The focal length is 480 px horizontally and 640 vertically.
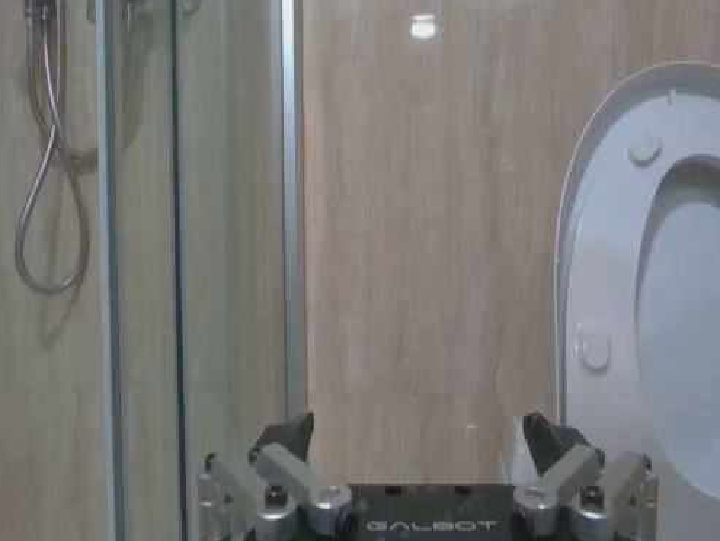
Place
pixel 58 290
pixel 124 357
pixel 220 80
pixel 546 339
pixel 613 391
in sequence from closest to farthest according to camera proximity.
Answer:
pixel 124 357 < pixel 613 391 < pixel 220 80 < pixel 546 339 < pixel 58 290

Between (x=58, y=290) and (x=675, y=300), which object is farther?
(x=58, y=290)

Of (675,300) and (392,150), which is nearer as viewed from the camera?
(675,300)

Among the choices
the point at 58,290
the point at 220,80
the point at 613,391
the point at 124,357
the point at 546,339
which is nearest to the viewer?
the point at 124,357

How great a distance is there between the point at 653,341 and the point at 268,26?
2.349 ft

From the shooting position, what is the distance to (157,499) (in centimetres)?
49.9

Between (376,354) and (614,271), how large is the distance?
0.432 metres

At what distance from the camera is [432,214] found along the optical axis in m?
0.852

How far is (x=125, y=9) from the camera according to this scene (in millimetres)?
451

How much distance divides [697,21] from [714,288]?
0.459 m

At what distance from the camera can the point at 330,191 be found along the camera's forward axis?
2.918 feet

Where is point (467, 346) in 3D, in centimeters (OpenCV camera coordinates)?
(19.1, 10.3, 82.4)

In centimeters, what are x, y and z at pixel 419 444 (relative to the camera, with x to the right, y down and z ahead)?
(10.5, 23.1, 82.2)

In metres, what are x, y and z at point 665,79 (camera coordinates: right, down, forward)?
(0.413, -0.195, 0.603)

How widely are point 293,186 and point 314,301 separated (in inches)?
6.33

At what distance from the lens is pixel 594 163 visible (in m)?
0.593

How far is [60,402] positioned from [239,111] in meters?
0.627

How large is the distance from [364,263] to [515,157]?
1.018 feet

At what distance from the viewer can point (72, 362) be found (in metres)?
0.968

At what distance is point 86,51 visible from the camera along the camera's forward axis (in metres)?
0.974

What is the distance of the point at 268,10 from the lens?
2.784 ft

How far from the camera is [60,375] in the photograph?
3.190ft

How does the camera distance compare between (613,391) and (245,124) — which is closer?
(613,391)
